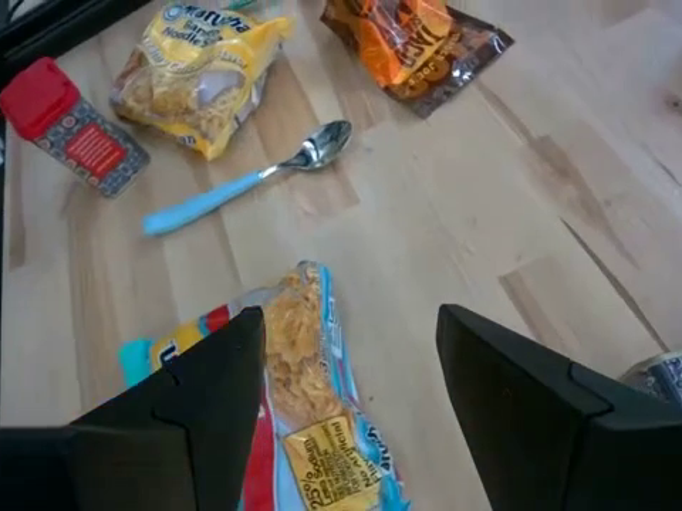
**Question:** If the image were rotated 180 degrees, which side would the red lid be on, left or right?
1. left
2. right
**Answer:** 2. right

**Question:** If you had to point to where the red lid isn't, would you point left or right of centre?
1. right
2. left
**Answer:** 1. right

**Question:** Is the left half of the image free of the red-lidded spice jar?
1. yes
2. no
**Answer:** 2. no

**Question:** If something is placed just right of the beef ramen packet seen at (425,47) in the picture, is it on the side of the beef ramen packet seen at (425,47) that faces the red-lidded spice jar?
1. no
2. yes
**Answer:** 1. no

